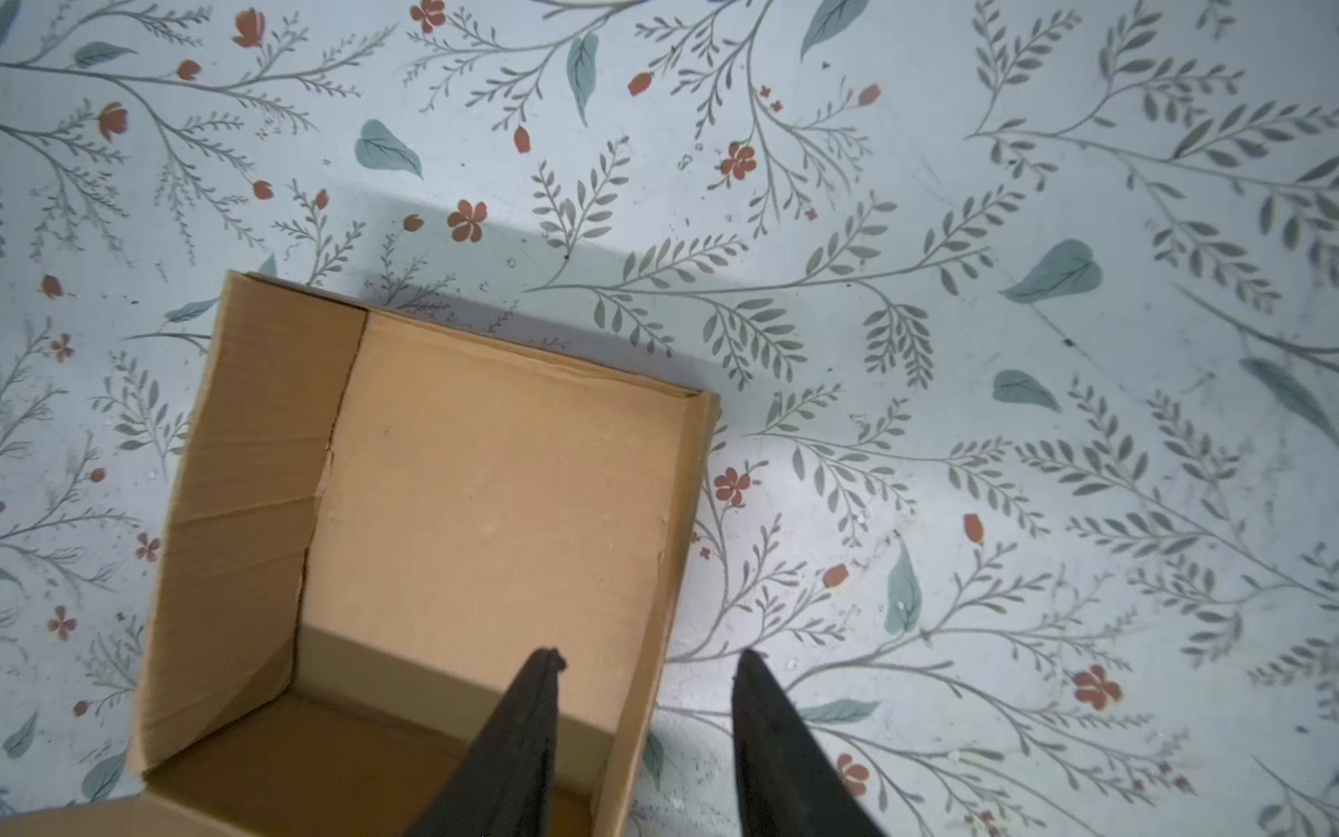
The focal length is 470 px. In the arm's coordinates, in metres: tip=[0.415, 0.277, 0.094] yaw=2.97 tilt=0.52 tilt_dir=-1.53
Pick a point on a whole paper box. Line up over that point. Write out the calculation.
Whole paper box: at (492, 508)
Going straight down, the gripper lands at: (666, 560)
Offset right in the picture ≈ -0.068 m
Offset up in the picture ≈ 0.018 m
Picture right, in the arm's axes = (cos(yaw), sin(yaw)) = (cos(2.97), sin(2.97)) = (-0.985, 0.171)
Picture up, in the arm's axes = (-sin(yaw), cos(yaw)) = (-0.171, -0.985)
Move = offset right × picture right + offset up × picture up = -0.068 × (-0.985, 0.171) + 0.018 × (-0.171, -0.985) = (0.064, -0.029) m
New position = tip + move = (0.415, 0.277) + (0.064, -0.029) = (0.479, 0.248) m
Length of the move = √(0.064² + (-0.029)²) = 0.070 m
Lined up before the move (within 0.02 m)? 0.070 ≥ 0.02, so no
